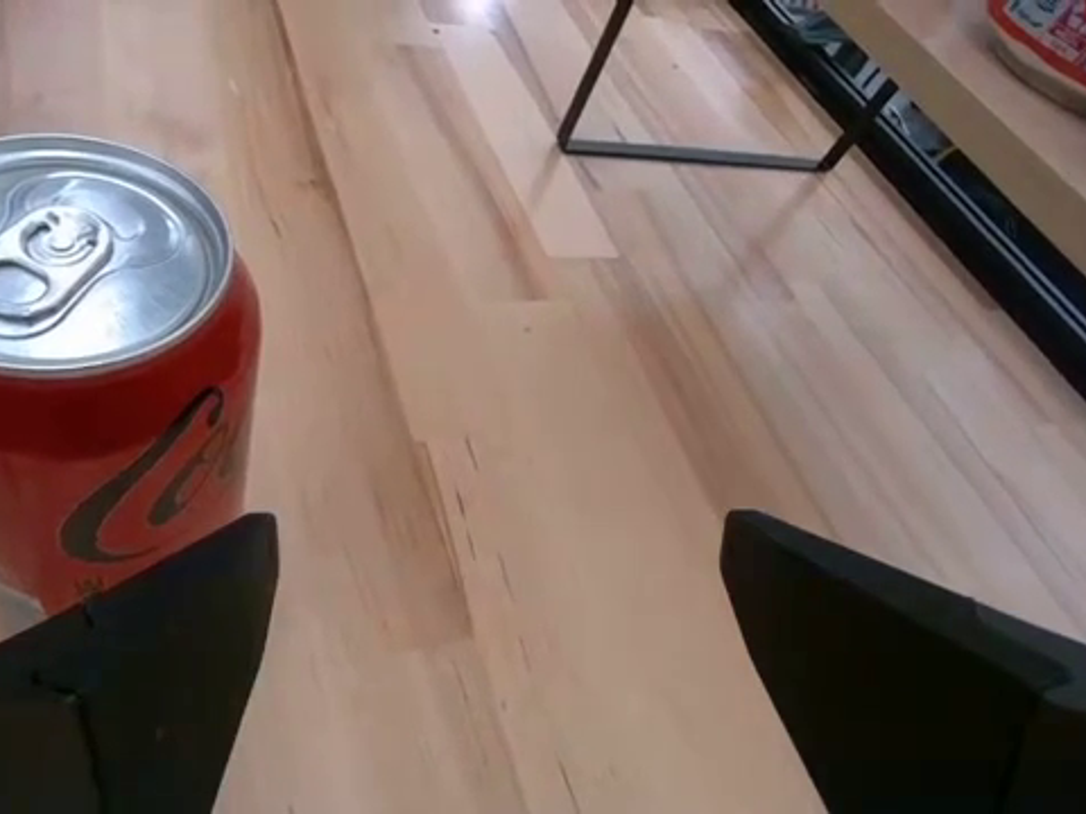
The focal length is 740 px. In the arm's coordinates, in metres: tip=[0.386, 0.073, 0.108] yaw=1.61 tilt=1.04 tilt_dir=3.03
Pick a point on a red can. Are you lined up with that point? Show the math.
Red can: at (62, 360)
Where the gripper would land if lowered straight down: (370, 741)
Offset right in the picture ≈ -0.068 m
Offset up in the picture ≈ 0.020 m
Picture right, in the arm's axes = (cos(yaw), sin(yaw)) = (cos(1.61), sin(1.61)) = (-0.039, 0.999)
Picture up, in the arm's axes = (-sin(yaw), cos(yaw)) = (-0.999, -0.039)
Move = offset right × picture right + offset up × picture up = -0.068 × (-0.039, 0.999) + 0.020 × (-0.999, -0.039) = (-0.017, -0.069) m
Target = tip + move = (0.386, 0.073) + (-0.017, -0.069) = (0.369, 0.004) m
Distance to move = √((-0.017)² + (-0.069)²) = 0.071 m
Lined up (within 0.02 m)? 0.071 ≥ 0.02, so no
